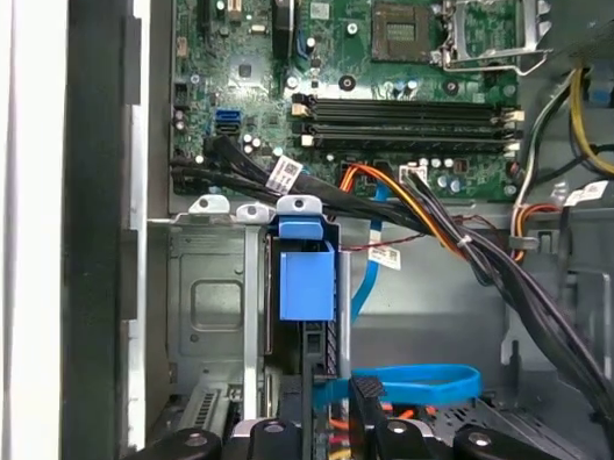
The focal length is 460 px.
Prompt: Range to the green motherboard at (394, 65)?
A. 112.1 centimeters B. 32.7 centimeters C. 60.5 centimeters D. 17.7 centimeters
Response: B

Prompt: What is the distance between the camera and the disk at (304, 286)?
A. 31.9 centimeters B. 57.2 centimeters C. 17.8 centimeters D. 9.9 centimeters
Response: C

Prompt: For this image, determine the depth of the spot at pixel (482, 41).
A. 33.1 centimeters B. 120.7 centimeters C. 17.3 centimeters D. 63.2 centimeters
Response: A

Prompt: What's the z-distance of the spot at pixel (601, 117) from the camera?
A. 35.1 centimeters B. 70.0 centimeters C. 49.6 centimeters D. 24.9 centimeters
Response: A

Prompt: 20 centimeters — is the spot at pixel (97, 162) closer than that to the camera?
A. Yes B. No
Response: A

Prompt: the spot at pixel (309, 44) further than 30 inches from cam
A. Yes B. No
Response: B

